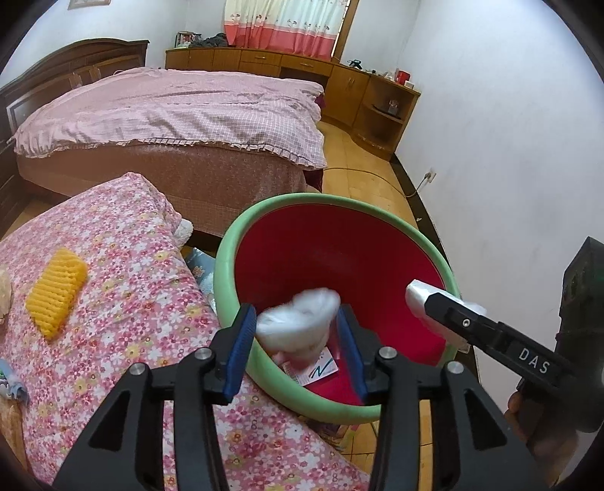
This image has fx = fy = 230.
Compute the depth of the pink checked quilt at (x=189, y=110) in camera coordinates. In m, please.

about 0.614 m

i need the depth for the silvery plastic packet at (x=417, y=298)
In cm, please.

about 16.1 cm

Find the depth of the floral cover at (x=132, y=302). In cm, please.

about 14.8 cm

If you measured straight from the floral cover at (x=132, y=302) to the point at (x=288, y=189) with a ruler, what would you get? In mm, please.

about 576 mm

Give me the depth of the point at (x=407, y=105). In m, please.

about 1.730 m

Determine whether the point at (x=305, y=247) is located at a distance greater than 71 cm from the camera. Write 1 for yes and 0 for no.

0

